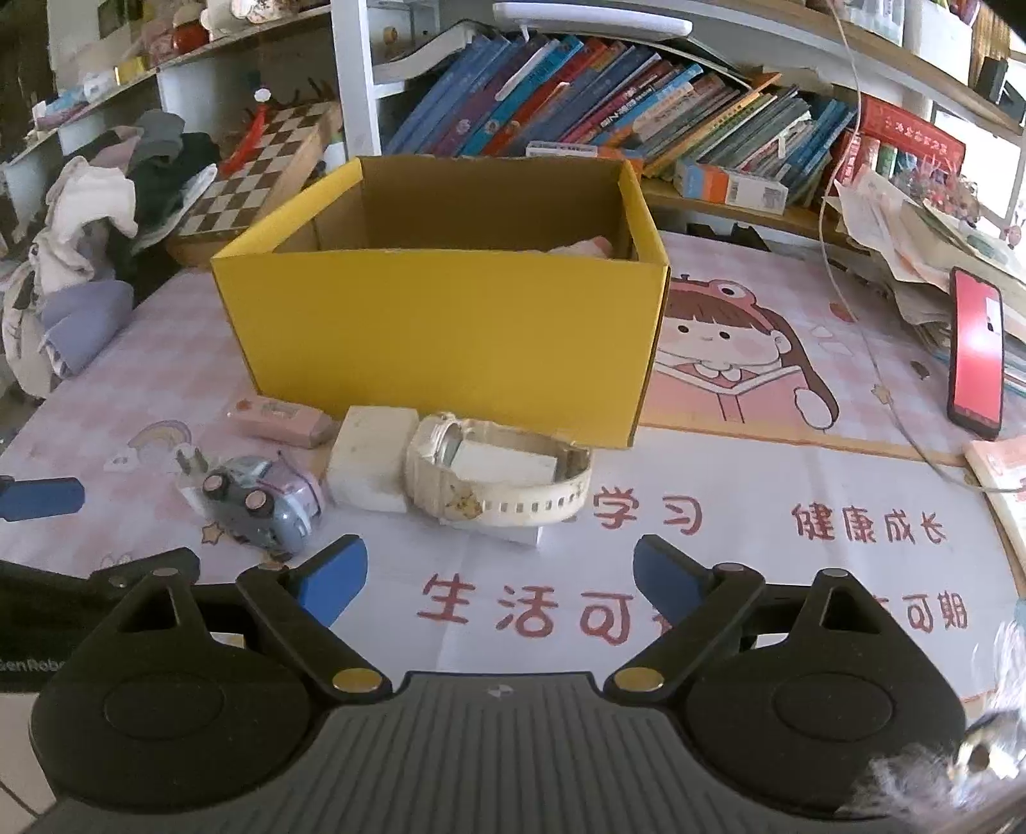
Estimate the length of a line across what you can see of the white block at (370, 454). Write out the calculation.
Real size ≈ 5.7 cm
Edges: (365, 510), (376, 406)
Apparent size = √((376 − 365)² + (510 − 406)²) = 105 px
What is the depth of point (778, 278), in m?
0.439
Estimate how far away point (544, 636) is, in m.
0.195
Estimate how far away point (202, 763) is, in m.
0.036
